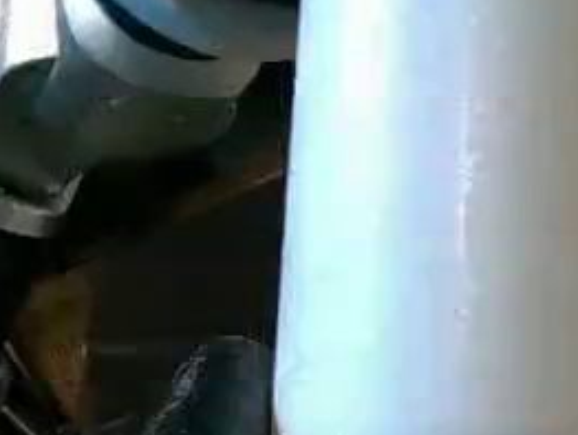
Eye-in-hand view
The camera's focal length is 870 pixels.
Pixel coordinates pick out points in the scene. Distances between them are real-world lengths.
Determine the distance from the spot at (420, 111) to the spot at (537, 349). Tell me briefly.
roughly 2.4 centimetres
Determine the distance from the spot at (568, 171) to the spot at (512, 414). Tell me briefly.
roughly 2.2 centimetres
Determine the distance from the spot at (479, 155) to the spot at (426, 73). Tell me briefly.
roughly 1.0 centimetres
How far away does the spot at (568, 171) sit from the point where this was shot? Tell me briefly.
7.7 centimetres.
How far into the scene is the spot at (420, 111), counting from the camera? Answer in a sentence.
It's roughly 8.0 centimetres from the lens.
